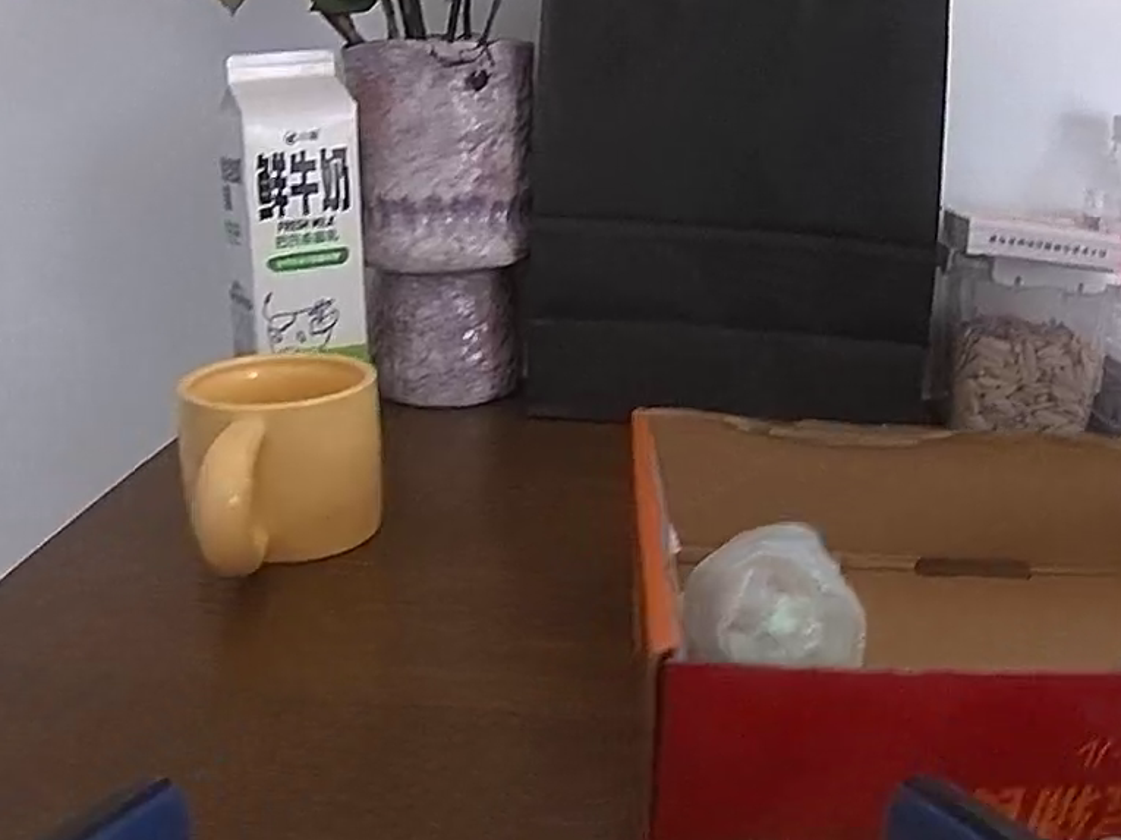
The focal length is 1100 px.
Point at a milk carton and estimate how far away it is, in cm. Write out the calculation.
Pixel: (289, 175)
Edge pixels: (224, 208), (359, 203)
Size in pixels = √((359 - 224)² + (208 - 203)²) = 135 px
Real size ≈ 8.2 cm
Distance = focal length · real size / size in pixels = 1100 · 8.2 / 135 = 66.8 cm
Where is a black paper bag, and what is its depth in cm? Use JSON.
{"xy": [736, 148], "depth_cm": 63.3}
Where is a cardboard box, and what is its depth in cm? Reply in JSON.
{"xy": [1004, 565], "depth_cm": 48.1}
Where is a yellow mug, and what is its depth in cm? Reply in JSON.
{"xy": [280, 440], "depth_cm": 46.5}
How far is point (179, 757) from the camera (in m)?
0.349
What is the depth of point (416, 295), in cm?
69.6
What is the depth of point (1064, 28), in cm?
66.2
